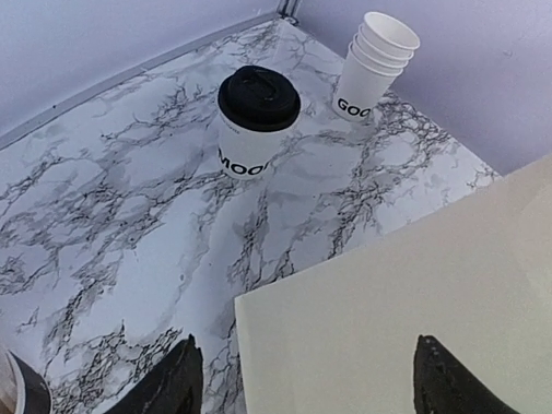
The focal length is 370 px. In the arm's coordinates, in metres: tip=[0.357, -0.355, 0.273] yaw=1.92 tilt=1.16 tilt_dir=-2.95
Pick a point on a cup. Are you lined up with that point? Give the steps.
Cup: at (257, 98)
Spot straight below the gripper: (217, 404)
Offset right in the picture ≈ -0.004 m
Offset up in the picture ≈ 0.273 m
Picture right, in the arm's axes = (cos(yaw), sin(yaw)) = (cos(1.92), sin(1.92)) = (-0.342, 0.940)
Picture up, in the arm's axes = (-sin(yaw), cos(yaw)) = (-0.940, -0.342)
Move = offset right · picture right + offset up · picture up = -0.004 · (-0.342, 0.940) + 0.273 · (-0.940, -0.342) = (-0.255, -0.097) m
Goal = tip + move = (0.357, -0.355) + (-0.255, -0.097) = (0.102, -0.452) m
Distance to move = √((-0.255)² + (-0.097)²) = 0.273 m
Lined up (within 0.02 m)? 0.273 ≥ 0.02, so no
